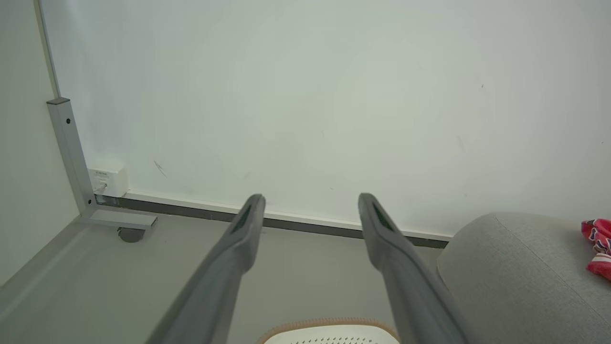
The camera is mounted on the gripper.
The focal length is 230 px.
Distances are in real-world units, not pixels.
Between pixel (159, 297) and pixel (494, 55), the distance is 41.8 inches.
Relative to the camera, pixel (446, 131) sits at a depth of 27.3 inches.
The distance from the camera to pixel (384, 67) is 23.6 inches.
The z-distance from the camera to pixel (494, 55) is 23.3 inches.
